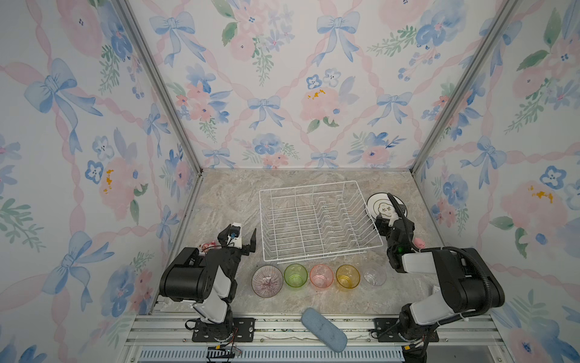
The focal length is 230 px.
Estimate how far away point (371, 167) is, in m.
1.267
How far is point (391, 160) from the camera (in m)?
1.229
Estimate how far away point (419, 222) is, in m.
1.026
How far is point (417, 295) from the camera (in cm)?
82.8
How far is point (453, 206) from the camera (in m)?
0.970
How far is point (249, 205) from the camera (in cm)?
108.5
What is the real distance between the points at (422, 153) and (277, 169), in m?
0.760
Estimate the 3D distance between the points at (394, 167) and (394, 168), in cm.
0.5
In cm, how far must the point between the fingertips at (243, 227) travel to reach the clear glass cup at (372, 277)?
53.7
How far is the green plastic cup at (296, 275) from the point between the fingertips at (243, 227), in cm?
27.7
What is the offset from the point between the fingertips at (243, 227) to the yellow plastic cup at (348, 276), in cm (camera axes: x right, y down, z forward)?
40.6, 18.4, -2.8
